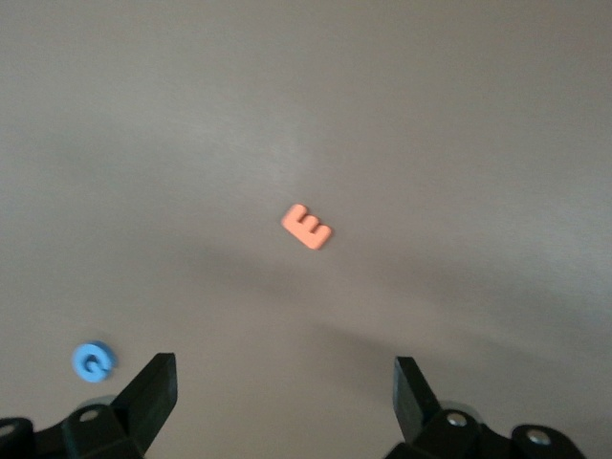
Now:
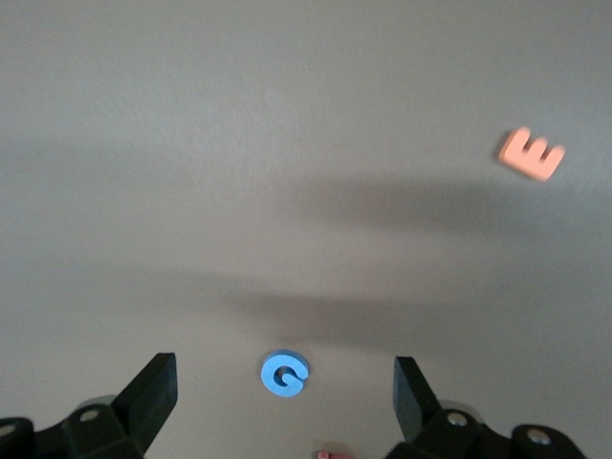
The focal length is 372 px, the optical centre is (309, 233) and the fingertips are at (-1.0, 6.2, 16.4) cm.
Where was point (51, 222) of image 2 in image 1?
out of view
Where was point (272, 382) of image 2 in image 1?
[79, 368]
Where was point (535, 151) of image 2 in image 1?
[306, 224]
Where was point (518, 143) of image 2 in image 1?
[295, 216]
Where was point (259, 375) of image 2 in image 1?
[70, 361]
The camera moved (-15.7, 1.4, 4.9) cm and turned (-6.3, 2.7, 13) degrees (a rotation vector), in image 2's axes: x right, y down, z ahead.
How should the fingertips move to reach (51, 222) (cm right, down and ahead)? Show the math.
In image 1: out of view, so can't triangulate
Depth by eye: about 26.0 cm
Right of the camera: about -18.3 cm
Down from the camera: about -0.8 cm
From the fingertips = (right, down, depth) - fingertips = (-18.3, -0.8, 26.0) - (-1.0, 6.2, 16.4) = (-17.3, -7.0, 9.6) cm
Between the fingers? no
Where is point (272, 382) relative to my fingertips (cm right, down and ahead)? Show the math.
In image 1: (79, 368)
Lens distortion: small
With the camera's turn undone = (79, 368) rotated by (6.3, -2.7, -13) degrees = (96, 376)
Parallax in x = 96 - 272 = -176 px
Pixels from centre = 96 - 309 = -213 px
Depth = (focal length * move right - pixels from centre * move ahead) / parallax = (372 * (-15.7) - (-213) * 4.9) / (-176) = (-5840.4 - (-1043.7)) / (-176) = -4796.7 / (-176) = 27.3 cm
Right of the camera = (x - centre x) * depth / focal length = (272 - 309) * 27.3 / 372 = -2.7 cm
Down from the camera = (y - centre y) * depth / focal length = (382 - 233) * 27.3 / 372 = 10.9 cm
From the fingertips = (right, down, depth) - fingertips = (-2.7, 10.9, 27.3) - (-1.0, 6.2, 16.4) = (-1.7, 4.7, 10.9) cm
Between the fingers? no
